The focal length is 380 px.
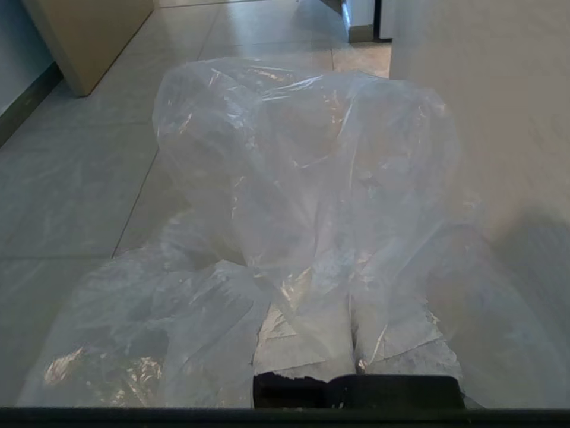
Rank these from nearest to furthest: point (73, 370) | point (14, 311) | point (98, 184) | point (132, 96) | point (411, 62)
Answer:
point (411, 62) < point (73, 370) < point (14, 311) < point (98, 184) < point (132, 96)

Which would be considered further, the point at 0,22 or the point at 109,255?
the point at 0,22

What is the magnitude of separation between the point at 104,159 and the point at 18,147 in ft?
1.19

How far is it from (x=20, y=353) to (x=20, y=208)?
19.79 inches

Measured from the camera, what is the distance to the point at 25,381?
2.612 feet

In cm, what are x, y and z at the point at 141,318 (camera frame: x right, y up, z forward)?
(-31.0, -22.6, 84.3)

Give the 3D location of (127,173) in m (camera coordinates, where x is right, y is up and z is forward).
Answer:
(-0.494, 0.126, 1.235)

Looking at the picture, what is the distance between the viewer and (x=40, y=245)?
1055 millimetres

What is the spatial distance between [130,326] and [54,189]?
0.62 metres

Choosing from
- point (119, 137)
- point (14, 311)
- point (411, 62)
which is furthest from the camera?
point (119, 137)

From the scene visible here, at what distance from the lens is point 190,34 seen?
1983mm

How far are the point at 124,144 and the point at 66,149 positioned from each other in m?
0.21

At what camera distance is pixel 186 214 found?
1075 mm

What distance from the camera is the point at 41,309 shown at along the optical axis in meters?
0.91

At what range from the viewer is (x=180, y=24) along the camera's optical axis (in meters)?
2.09

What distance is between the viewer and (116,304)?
0.89 meters

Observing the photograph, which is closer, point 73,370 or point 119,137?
point 73,370

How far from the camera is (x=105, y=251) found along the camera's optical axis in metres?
1.02

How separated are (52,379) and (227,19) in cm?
188.5

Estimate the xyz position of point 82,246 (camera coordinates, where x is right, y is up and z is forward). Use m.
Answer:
(-0.533, -0.087, 1.035)

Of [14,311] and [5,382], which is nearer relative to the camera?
[5,382]

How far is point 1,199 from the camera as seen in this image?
3.964 ft

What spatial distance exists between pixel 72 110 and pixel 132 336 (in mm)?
1119
